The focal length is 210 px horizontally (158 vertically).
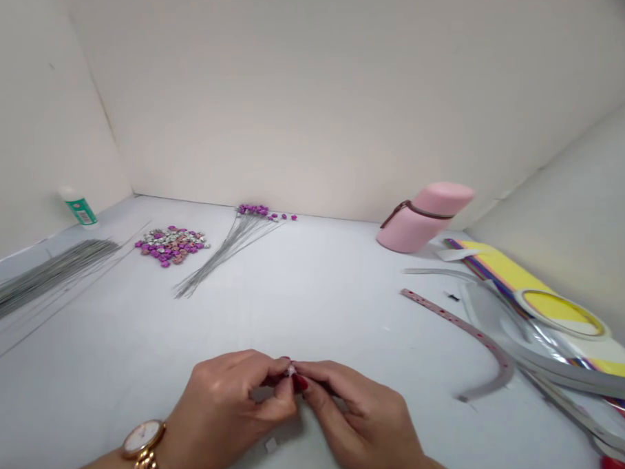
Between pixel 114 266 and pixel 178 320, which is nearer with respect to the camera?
pixel 178 320

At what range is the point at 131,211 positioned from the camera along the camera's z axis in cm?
37.5

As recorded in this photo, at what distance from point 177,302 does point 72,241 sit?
0.815 ft

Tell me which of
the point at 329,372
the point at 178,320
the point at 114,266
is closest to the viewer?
the point at 329,372

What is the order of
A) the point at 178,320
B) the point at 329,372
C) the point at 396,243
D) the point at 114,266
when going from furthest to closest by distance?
the point at 396,243, the point at 114,266, the point at 178,320, the point at 329,372

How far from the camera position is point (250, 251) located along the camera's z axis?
0.377m

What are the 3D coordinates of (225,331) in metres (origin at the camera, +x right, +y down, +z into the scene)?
(-0.101, 0.155, 0.233)

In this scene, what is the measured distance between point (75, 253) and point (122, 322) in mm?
184

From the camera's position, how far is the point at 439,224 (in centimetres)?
46.0

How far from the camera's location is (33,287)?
0.583ft

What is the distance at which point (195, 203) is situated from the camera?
0.464m

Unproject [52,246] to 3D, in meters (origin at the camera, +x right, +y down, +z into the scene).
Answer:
(-0.418, 0.024, 0.233)

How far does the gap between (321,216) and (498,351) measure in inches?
15.18

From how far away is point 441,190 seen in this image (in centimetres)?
43.5

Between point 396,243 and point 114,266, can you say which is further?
point 396,243

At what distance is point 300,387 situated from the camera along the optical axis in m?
0.180

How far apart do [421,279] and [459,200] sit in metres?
0.178

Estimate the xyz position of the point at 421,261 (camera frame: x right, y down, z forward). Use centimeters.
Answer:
(18.7, 6.9, 49.3)

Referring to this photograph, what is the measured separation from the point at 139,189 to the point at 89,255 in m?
0.293

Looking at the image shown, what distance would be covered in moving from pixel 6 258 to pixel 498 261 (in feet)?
2.733

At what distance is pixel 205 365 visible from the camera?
0.149m

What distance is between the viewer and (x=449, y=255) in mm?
527
